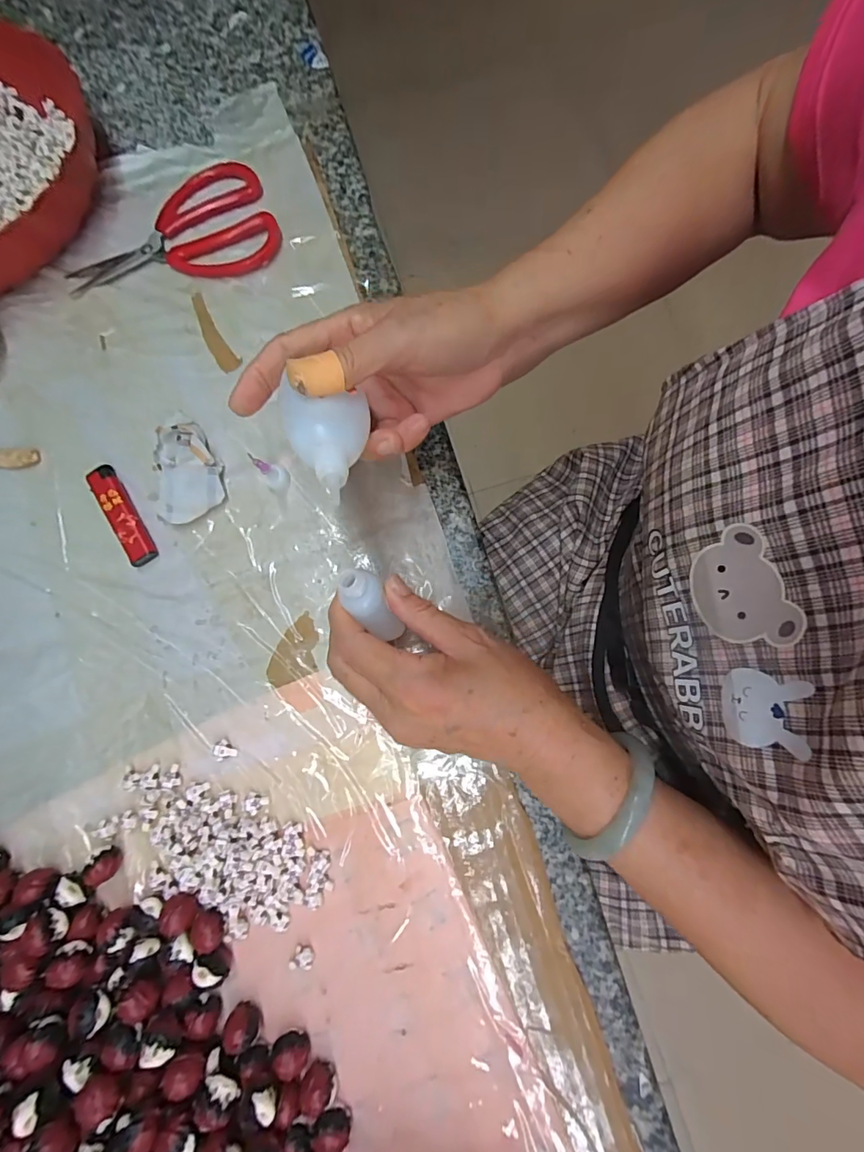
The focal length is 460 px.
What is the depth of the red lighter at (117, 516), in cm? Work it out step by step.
Edges: (96, 468), (147, 563)
Real size ≈ 7.6 cm
Size in the image = sqrt((147 - 96)^2 + (563 - 468)^2) = 108 px
Depth = focal length * real size / size in the image = 460 * 7.6 / 108 = 32.4 cm
